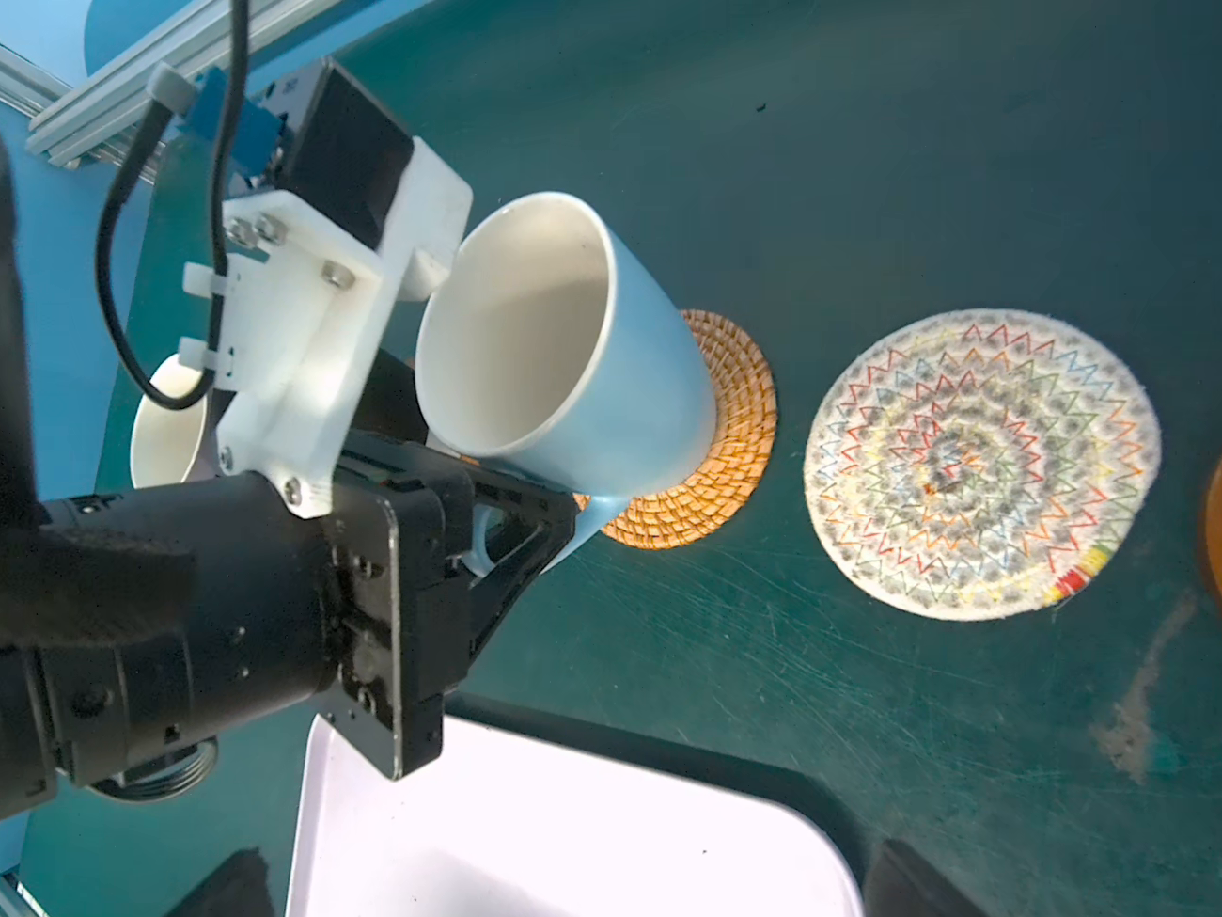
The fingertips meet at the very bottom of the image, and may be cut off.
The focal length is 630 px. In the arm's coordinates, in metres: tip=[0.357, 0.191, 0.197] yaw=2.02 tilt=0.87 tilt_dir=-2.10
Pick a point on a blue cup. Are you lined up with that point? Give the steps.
Blue cup: pixel (659, 396)
Going straight down, the gripper lands at: (808, 751)
Gap right in the image ≈ -0.017 m
Gap up in the image ≈ 0.108 m
Image right, in the arm's axes = (cos(yaw), sin(yaw)) = (cos(2.02), sin(2.02)) = (-0.434, 0.901)
Image up, in the arm's axes = (-sin(yaw), cos(yaw)) = (-0.901, -0.434)
Move = gap right × image right + gap up × image up = -0.017 × (-0.434, 0.901) + 0.108 × (-0.901, -0.434) = (-0.090, -0.062) m
New position = tip + move = (0.357, 0.191) + (-0.090, -0.062) = (0.267, 0.129) m
Distance to move = √((-0.090)² + (-0.062)²) = 0.109 m
Lined up (within 0.02 m)? 0.109 ≥ 0.02, so no
